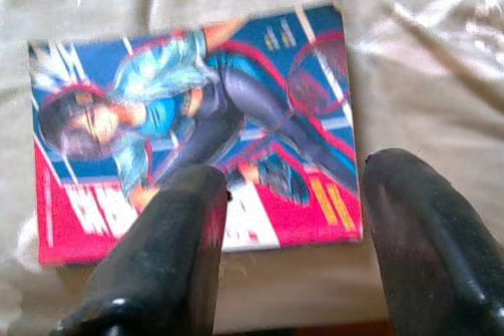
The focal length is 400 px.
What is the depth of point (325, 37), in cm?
25.3
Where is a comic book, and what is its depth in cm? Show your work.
Location: (243, 96)
Edge pixels: (35, 149), (352, 121)
Span in pixels = sqrt((352 - 35)^2 + (149 - 121)^2) = 318 px
True span: about 20.8 cm
Depth = focal length * true span / span in pixels = 400 * 20.8 / 318 = 26.2 cm
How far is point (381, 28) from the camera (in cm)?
26.3
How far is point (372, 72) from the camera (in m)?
0.26
